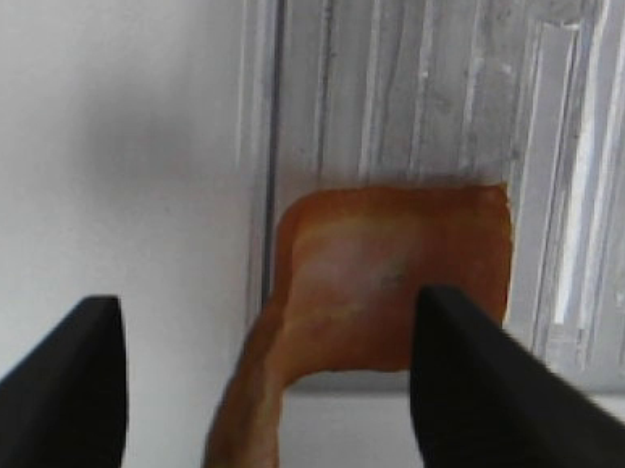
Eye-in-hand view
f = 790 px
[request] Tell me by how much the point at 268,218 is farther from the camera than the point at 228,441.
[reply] 7.6 centimetres
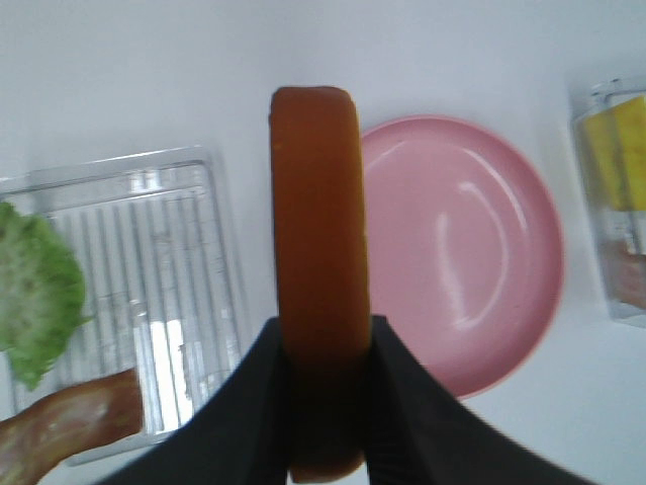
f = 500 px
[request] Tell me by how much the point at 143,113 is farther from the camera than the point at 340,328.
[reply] 27.7 centimetres
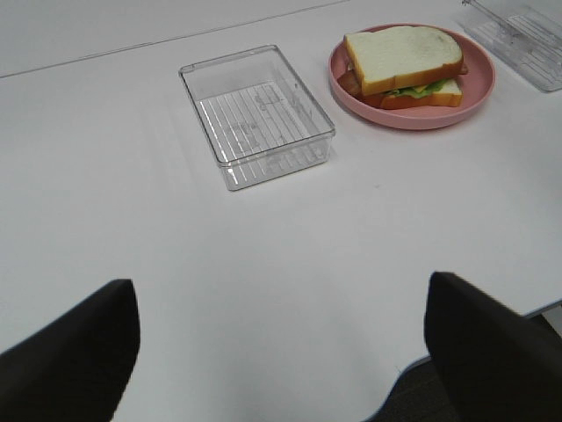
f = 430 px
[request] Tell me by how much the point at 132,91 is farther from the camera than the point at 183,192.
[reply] 12.4 centimetres
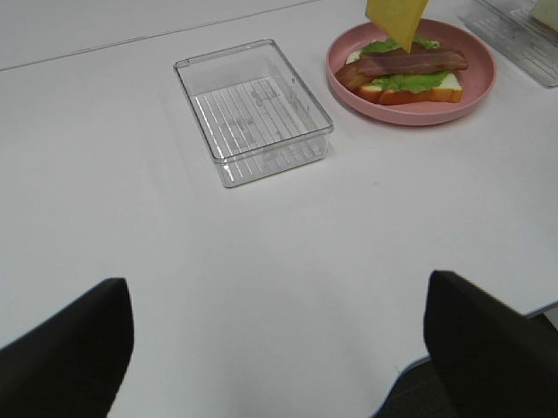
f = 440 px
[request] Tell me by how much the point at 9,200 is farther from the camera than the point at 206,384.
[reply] 12.2 centimetres
